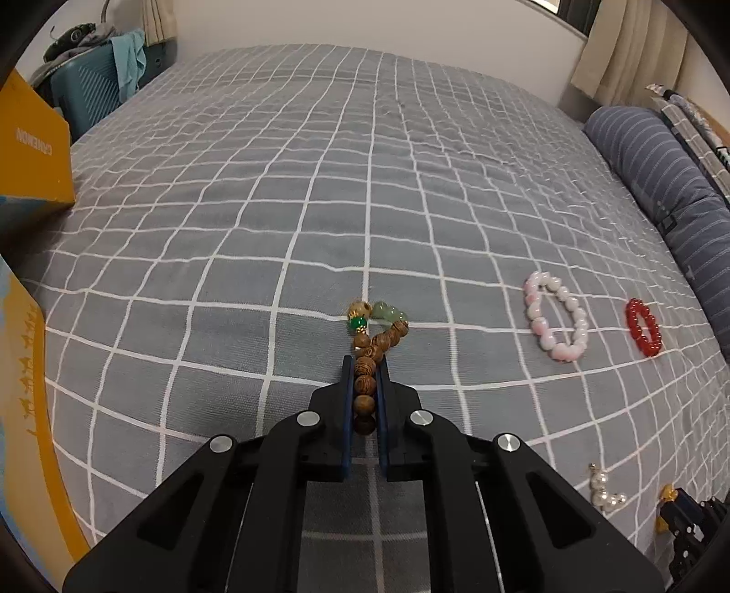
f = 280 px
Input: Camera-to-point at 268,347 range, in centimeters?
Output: 13.3 cm
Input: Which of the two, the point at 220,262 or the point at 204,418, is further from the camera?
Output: the point at 220,262
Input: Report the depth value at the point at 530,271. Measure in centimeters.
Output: 20.3 cm
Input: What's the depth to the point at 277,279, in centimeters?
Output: 15.9 cm
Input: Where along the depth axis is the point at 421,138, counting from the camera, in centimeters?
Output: 34.2 cm
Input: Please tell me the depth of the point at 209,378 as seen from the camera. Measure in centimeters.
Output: 11.8 cm
